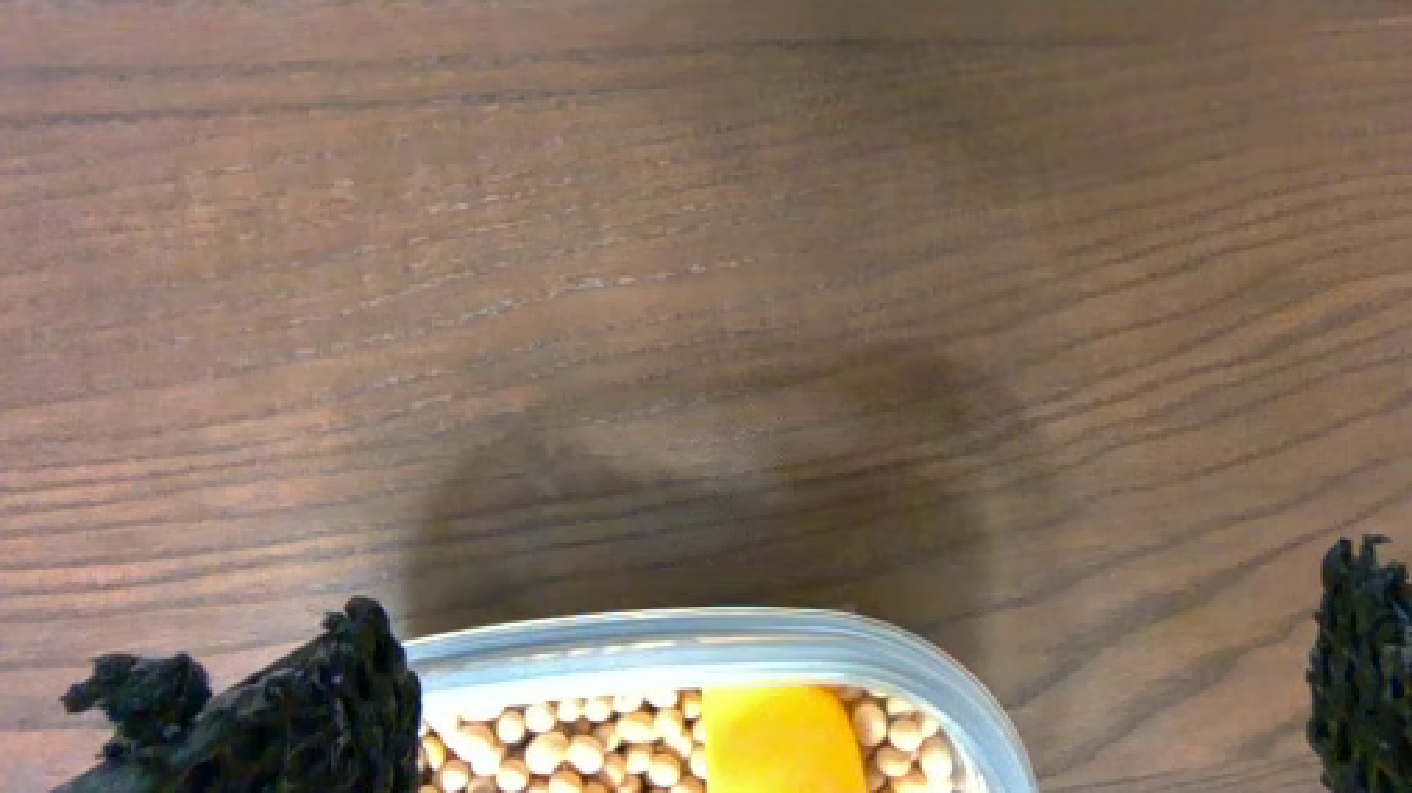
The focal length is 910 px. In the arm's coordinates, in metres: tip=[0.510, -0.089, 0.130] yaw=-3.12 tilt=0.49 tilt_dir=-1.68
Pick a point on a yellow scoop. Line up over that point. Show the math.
Yellow scoop: at (783, 766)
Where the gripper would land: (801, 515)
Gap right in the image ≈ -0.005 m
Gap up in the image ≈ -0.038 m
Image right, in the arm's axes = (cos(yaw), sin(yaw)) = (cos(-3.12), sin(-3.12)) = (-1.000, -0.022)
Image up, in the arm's axes = (-sin(yaw), cos(yaw)) = (0.022, -1.000)
Move = gap right × image right + gap up × image up = -0.005 × (-1.000, -0.022) + (-0.038) × (0.022, -1.000) = (0.004, 0.038) m
Target = tip + move = (0.510, -0.089) + (0.004, 0.038) = (0.514, -0.051) m
Length of the move = √(0.004² + 0.038²) = 0.038 m
Lined up before moving (within 0.02 m)? 0.038 ≥ 0.02, so no
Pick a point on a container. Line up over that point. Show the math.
Container: at (488, 669)
Where the gripper would land: (801, 515)
Gap right in the image ≈ -0.057 m
Gap up in the image ≈ -0.019 m
Image right, in the arm's axes = (cos(yaw), sin(yaw)) = (cos(-3.12), sin(-3.12)) = (-1.000, -0.022)
Image up, in the arm's axes = (-sin(yaw), cos(yaw)) = (0.022, -1.000)
Move = gap right × image right + gap up × image up = -0.057 × (-1.000, -0.022) + (-0.019) × (0.022, -1.000) = (0.057, 0.020) m
Target = tip + move = (0.510, -0.089) + (0.057, 0.020) = (0.567, -0.069) m
Length of the move = √(0.057² + 0.020²) = 0.060 m
Lined up before moving (within 0.02 m)? 0.060 ≥ 0.02, so no
